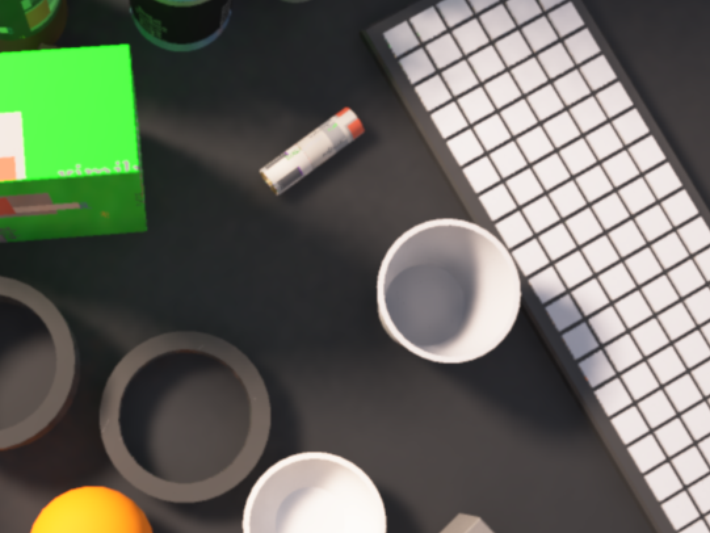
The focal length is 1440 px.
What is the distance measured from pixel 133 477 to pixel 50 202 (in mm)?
173

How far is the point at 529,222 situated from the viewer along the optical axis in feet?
2.829

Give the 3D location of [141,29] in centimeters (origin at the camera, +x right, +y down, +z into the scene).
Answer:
(-12.8, -14.2, 85.5)

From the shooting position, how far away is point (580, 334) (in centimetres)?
85.4

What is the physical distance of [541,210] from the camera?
0.861 metres

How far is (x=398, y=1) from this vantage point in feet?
2.903

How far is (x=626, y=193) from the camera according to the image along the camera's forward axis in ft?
2.851

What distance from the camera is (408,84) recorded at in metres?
0.864

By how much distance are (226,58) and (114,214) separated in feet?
0.465

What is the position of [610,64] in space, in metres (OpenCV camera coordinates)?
(0.155, -0.122, 0.882)

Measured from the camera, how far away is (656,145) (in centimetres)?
87.5

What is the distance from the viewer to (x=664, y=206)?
2.858 ft

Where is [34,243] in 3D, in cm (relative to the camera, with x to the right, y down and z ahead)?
(-18.9, -1.4, 83.8)

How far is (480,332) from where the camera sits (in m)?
0.814
